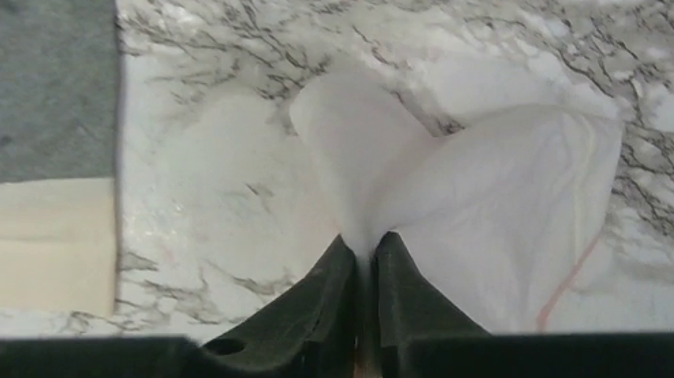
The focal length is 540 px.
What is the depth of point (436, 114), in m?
0.27
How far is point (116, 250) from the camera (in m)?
0.27
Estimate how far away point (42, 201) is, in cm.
26.3
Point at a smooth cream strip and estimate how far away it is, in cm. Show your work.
Position in the image: (34, 244)
Opposite edges: (34, 181), (34, 309)
Size in pixels = 309 - 181 = 128 px
Physical size ≈ 6.7 cm
Depth = focal length · physical size / size in pixels = 540 · 6.7 / 128 = 28.3 cm
